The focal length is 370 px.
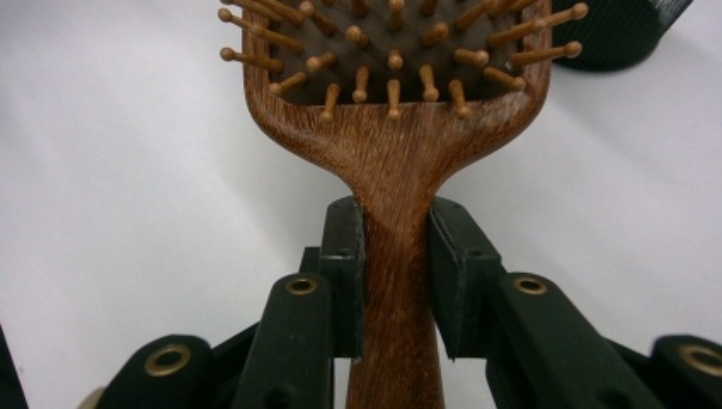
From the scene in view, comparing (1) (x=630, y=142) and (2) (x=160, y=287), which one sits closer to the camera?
(2) (x=160, y=287)

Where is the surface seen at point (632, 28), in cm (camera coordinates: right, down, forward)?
(13.0, -8.4, 17.6)

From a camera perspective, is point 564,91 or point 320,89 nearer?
point 320,89

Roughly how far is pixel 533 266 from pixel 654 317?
48 millimetres

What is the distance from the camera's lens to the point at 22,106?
188 millimetres

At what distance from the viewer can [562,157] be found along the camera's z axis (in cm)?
17.4

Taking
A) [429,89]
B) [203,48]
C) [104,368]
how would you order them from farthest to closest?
[203,48]
[104,368]
[429,89]

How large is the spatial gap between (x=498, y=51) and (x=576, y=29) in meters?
0.136

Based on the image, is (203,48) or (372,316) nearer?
(372,316)

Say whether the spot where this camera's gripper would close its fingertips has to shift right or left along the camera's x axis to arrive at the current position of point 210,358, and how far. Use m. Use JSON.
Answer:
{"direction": "left", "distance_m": 0.032}

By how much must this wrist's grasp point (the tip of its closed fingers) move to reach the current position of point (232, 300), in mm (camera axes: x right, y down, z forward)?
(-60, 32, 36)

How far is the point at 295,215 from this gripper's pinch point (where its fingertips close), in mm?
63

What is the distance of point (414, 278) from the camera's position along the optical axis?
0.083 meters

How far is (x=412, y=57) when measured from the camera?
82 millimetres

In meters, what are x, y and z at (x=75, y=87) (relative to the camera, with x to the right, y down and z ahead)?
(-0.150, -0.061, 0.193)

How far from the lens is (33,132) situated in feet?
0.597

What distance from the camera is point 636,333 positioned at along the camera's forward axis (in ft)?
0.465

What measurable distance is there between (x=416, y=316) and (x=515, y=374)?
25 mm

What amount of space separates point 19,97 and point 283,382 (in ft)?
0.764

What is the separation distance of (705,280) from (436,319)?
142mm

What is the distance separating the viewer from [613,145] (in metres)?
0.177

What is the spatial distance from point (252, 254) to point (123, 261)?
55 millimetres

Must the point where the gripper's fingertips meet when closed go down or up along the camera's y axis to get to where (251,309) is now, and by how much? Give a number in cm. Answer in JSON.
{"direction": "down", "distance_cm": 3.5}

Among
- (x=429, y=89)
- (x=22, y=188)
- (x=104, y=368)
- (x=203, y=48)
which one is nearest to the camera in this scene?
(x=429, y=89)

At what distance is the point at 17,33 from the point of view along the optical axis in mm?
209

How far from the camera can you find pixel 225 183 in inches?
6.71

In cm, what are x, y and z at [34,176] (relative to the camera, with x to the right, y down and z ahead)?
(-15.3, -1.3, 17.3)
